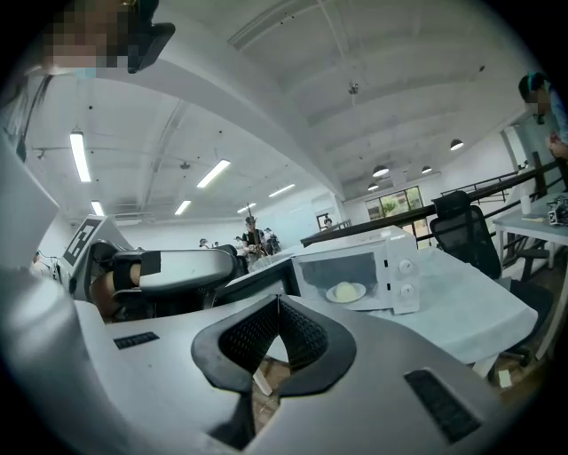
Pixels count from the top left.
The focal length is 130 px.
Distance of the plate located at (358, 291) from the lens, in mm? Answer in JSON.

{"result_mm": 461}

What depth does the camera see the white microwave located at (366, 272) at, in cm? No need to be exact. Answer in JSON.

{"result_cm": 57}

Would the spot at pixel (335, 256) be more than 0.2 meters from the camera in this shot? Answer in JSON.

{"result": true}

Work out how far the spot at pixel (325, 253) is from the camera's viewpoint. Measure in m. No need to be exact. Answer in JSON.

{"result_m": 0.46}

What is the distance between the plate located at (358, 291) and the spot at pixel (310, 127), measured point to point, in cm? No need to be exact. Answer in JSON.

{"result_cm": 363}

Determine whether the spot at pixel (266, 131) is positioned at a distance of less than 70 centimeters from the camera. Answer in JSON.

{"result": false}

